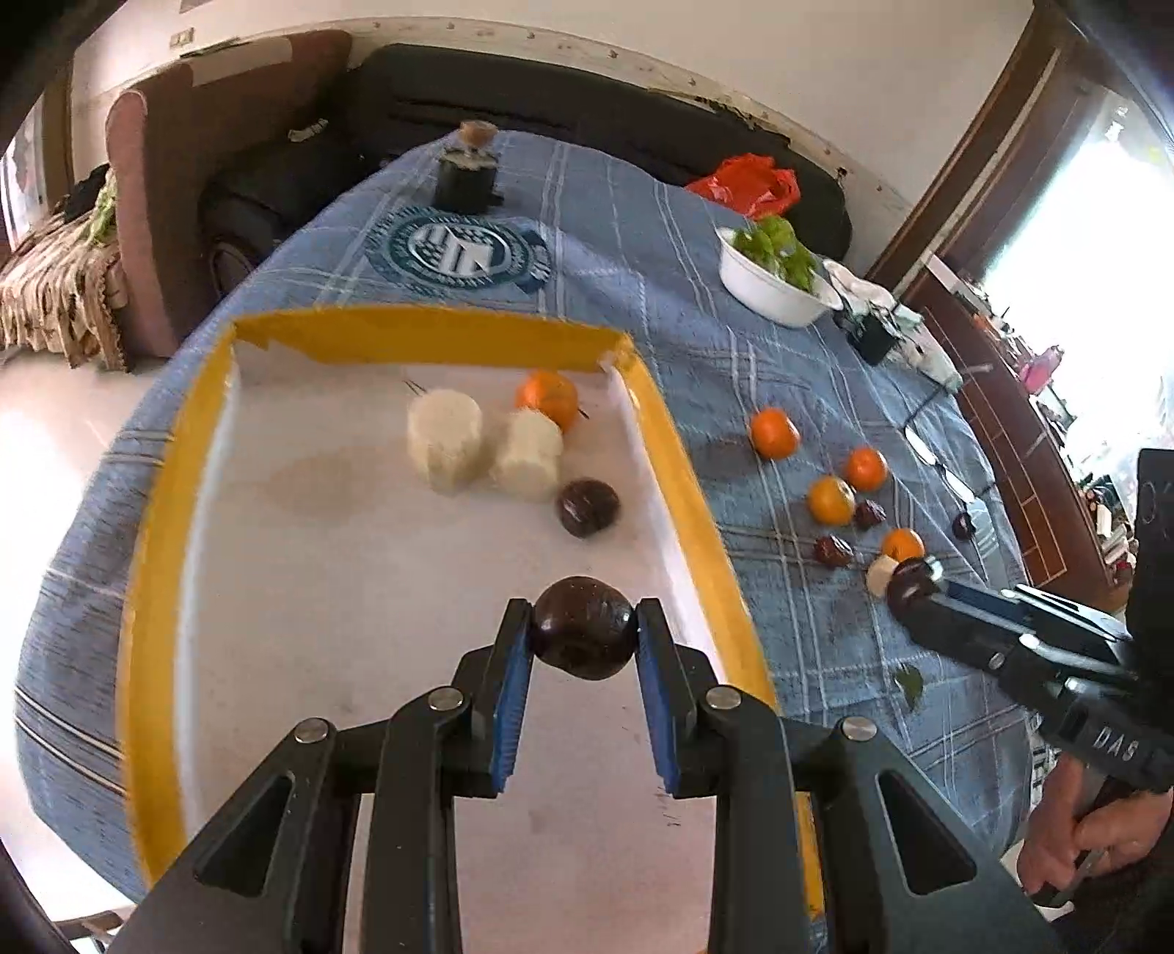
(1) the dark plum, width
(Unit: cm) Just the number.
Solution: 2.6
